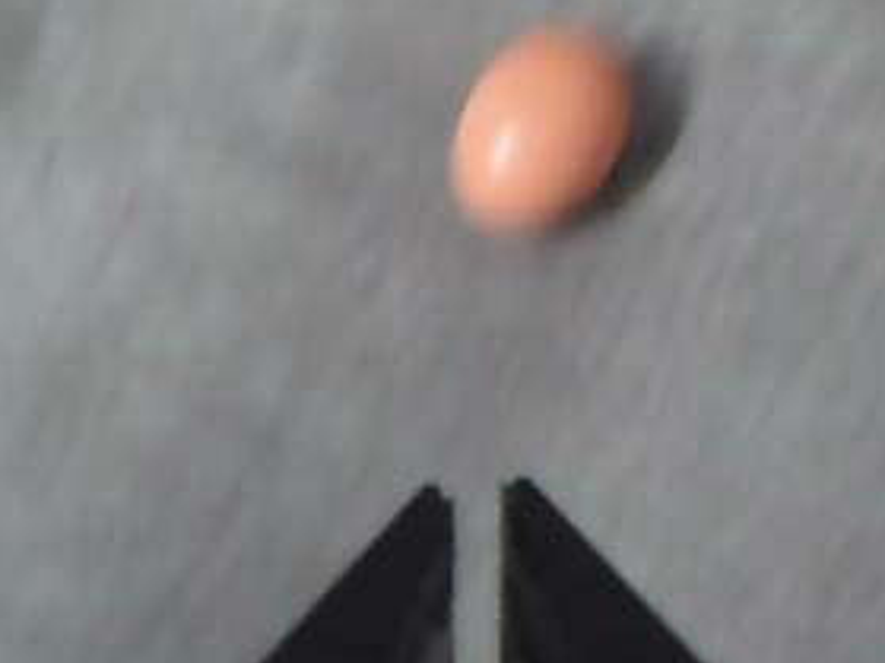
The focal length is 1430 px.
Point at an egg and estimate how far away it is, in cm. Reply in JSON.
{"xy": [547, 122], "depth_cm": 37.1}
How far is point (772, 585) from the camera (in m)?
0.33
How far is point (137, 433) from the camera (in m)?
0.41
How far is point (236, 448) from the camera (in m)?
0.40
